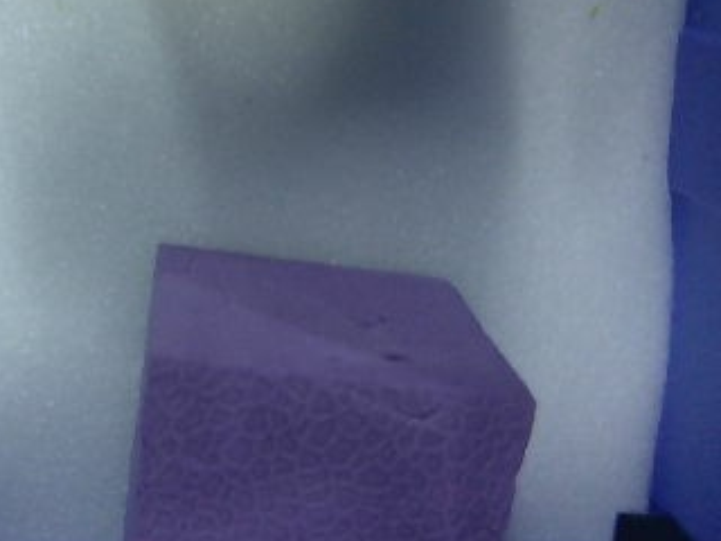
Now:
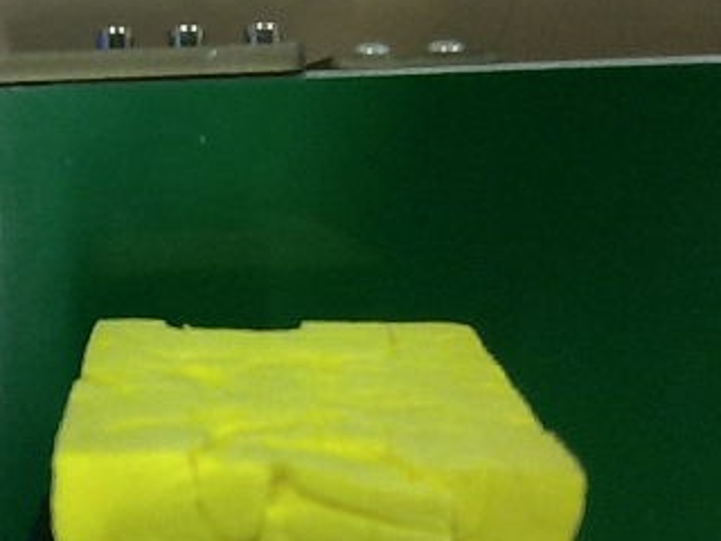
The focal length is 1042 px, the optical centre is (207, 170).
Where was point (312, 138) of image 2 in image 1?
out of view
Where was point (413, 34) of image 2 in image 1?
out of view
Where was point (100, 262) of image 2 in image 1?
out of view
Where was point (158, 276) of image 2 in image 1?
out of view
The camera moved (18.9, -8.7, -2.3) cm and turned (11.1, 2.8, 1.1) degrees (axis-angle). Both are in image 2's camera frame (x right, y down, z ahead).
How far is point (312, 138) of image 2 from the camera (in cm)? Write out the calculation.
Match in image 1: out of view, so can't triangulate
Estimated depth ≈ 19.3 cm
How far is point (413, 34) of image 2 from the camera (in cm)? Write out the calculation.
Match in image 1: out of view, so can't triangulate
Estimated depth ≈ 26.3 cm
